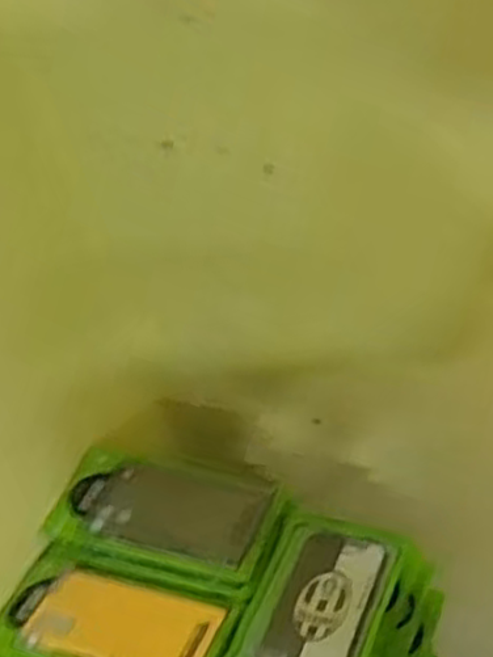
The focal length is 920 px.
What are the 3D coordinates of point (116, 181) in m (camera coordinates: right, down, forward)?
(-0.114, -0.126, 0.864)

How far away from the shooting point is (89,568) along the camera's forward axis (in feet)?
2.71

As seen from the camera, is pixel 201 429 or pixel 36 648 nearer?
pixel 36 648

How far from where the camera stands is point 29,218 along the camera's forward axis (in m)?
0.90

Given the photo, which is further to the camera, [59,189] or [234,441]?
[234,441]

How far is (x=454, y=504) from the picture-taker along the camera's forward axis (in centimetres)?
97.2

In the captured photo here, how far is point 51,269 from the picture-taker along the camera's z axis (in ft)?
3.04

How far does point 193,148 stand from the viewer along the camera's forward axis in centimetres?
81.2

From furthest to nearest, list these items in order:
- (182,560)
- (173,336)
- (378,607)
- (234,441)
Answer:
(234,441)
(173,336)
(182,560)
(378,607)

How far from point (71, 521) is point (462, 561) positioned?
1.484 feet

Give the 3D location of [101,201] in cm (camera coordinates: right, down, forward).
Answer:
(-13.0, -11.2, 88.1)

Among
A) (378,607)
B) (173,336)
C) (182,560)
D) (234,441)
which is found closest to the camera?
(378,607)

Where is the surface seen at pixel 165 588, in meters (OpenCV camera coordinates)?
(-0.073, 0.230, 0.800)

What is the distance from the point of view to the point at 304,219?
81.9 cm

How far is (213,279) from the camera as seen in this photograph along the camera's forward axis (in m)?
0.90

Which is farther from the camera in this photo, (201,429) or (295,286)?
(201,429)

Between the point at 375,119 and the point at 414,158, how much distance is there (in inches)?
1.63

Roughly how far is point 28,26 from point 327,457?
0.50 m

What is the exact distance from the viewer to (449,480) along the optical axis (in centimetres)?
95.7

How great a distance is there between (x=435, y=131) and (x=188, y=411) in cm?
43.8

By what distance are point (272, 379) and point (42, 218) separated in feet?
0.88

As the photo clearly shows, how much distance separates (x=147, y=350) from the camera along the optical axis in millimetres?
964

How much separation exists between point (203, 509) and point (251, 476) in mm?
233
